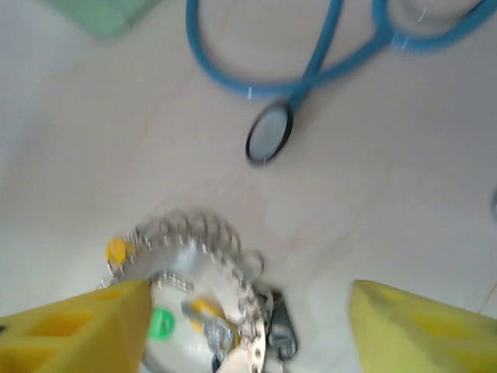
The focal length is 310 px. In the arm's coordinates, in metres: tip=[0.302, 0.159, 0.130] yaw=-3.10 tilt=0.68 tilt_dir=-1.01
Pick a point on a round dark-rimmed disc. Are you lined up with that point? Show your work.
Round dark-rimmed disc: at (269, 134)
Where the gripper would land, going straight down: (316, 255)
Error right in the image ≈ -0.029 m
Error up in the image ≈ 0.082 m
Image right, in the arm's axes = (cos(yaw), sin(yaw)) = (cos(-3.10), sin(-3.10)) = (-0.999, -0.042)
Image up, in the arm's axes = (-sin(yaw), cos(yaw)) = (0.042, -0.999)
Move = error right × image right + error up × image up = -0.029 × (-0.999, -0.042) + 0.082 × (0.042, -0.999) = (0.032, -0.081) m
Goal = tip + move = (0.302, 0.159) + (0.032, -0.081) = (0.334, 0.078) m
Length of the move = √(0.032² + (-0.081)²) = 0.087 m
Lined up (within 0.02 m)? 0.087 ≥ 0.02, so no
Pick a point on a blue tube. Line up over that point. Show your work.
Blue tube: at (311, 78)
Where the gripper would land, going straight down: (316, 255)
Error right in the image ≈ 0.001 m
Error up in the image ≈ 0.118 m
Image right, in the arm's axes = (cos(yaw), sin(yaw)) = (cos(-3.10), sin(-3.10)) = (-0.999, -0.042)
Image up, in the arm's axes = (-sin(yaw), cos(yaw)) = (0.042, -0.999)
Move = error right × image right + error up × image up = 0.001 × (-0.999, -0.042) + 0.118 × (0.042, -0.999) = (0.004, -0.118) m
Goal = tip + move = (0.302, 0.159) + (0.004, -0.118) = (0.306, 0.041) m
Length of the move = √(0.004² + (-0.118)²) = 0.118 m
Lined up already (within 0.02 m)? 0.118 ≥ 0.02, so no
